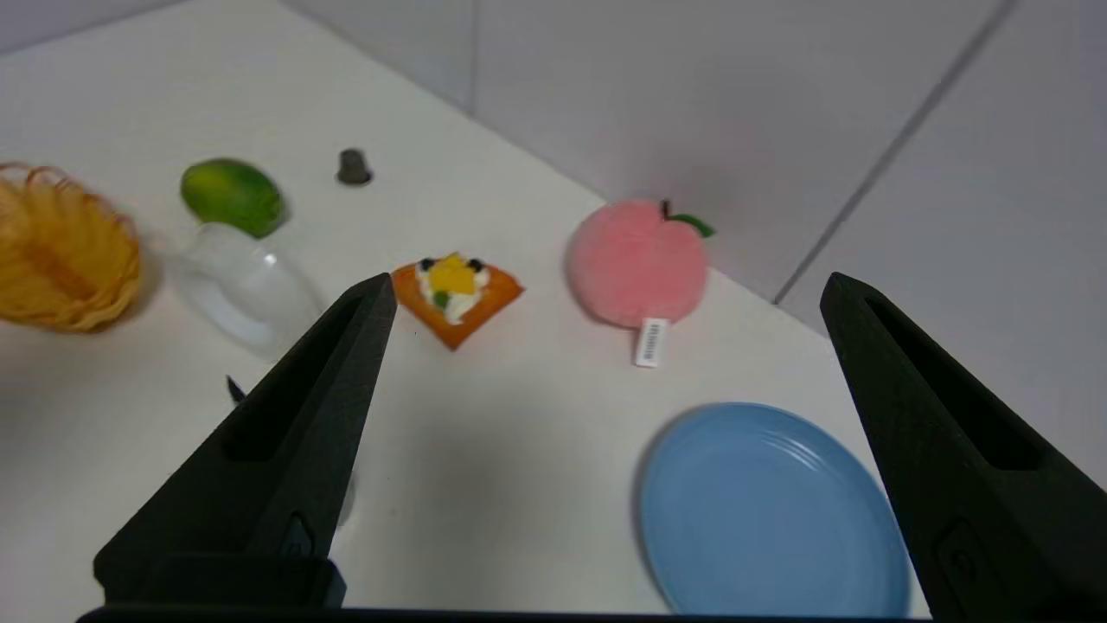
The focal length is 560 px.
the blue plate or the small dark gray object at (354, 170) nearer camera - the blue plate
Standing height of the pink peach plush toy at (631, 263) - 6.8 cm
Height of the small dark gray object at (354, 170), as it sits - 3.4 cm
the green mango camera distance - 46.2 cm
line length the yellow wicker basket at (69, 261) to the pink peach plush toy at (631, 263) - 45.5 cm
